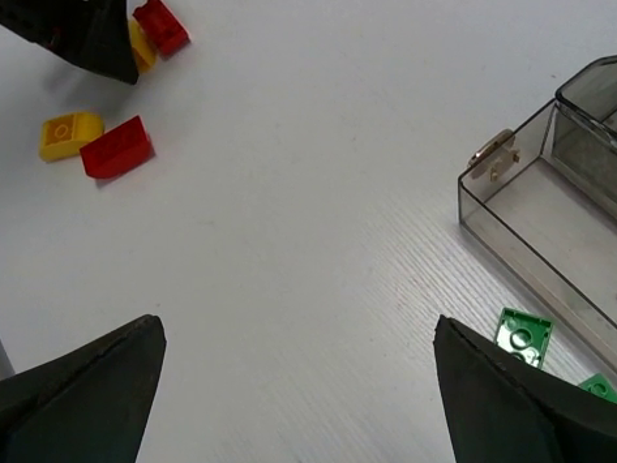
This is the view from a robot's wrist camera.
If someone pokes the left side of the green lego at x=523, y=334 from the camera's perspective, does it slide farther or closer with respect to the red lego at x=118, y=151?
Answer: farther
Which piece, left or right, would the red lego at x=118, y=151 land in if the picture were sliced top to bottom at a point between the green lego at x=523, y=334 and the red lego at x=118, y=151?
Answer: left
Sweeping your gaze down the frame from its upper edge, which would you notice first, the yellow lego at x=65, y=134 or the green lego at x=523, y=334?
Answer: the yellow lego
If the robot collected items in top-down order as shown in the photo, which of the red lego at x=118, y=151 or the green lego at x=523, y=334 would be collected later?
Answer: the green lego
